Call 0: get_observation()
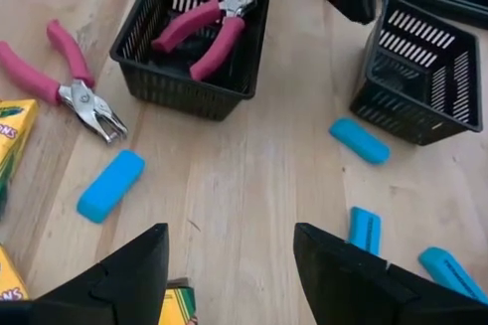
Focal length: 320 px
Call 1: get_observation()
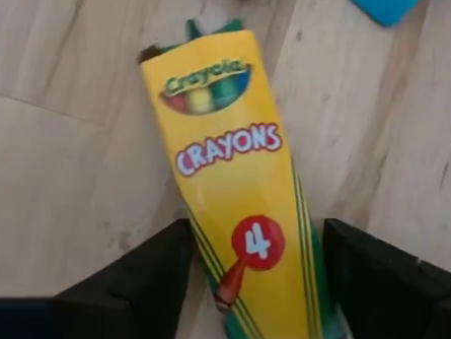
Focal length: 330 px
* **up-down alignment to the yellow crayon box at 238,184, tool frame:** 2.2 centimeters up.
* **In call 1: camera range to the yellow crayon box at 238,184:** 8.9 centimeters.
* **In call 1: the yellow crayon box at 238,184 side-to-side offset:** 0.7 centimeters to the left.
